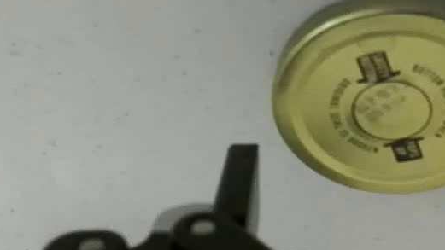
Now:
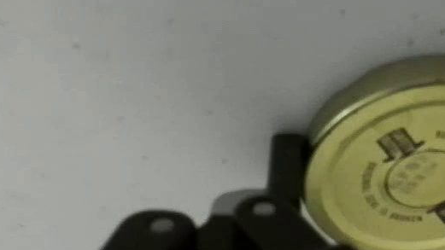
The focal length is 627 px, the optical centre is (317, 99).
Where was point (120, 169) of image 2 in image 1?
[171, 36]
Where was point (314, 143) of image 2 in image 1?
moved
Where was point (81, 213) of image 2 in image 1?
[120, 73]
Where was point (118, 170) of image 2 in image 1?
[169, 36]
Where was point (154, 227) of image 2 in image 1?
on the gripper
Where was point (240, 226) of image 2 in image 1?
on the gripper
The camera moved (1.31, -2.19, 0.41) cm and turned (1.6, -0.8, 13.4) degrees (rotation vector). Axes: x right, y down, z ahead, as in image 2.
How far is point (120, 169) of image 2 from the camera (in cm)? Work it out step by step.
In image 1: (171, 36)
Lens distortion: small
Corrected for the turn = (171, 36) rotated by (-1.6, 0.8, -13.4) degrees = (172, 88)
Parallax in y = 88 − 169 = -81 px
Pixels from centre = 88 − 99 = -11 px
Depth = (focal length × move down − pixels from centre × move ahead) / parallax = (627 × (-2.19) − (-11) × 0.41) / (-81) = (-1373.13 − (-4.51)) / (-81) = -1368.62 / (-81) = 16.9 cm
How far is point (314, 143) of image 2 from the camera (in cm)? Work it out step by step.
In image 1: it moved, so can't triangulate
Depth ≈ 15.6 cm
